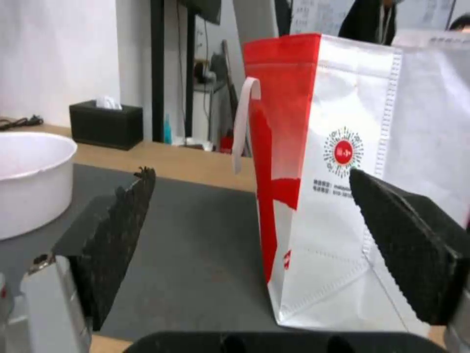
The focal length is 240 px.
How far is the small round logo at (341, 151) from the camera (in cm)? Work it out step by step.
Actual size: about 4.5 cm
Edge pixels: (325, 142), (360, 161)
Size in pixels = sqrt((360 - 325)^2 + (161 - 142)^2) = 40 px
Depth = focal length * actual size / size in pixels = 240 * 4.5 / 40 = 27.0 cm
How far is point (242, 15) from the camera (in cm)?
179.3
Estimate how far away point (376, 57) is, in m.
0.274
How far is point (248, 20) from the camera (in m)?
1.759
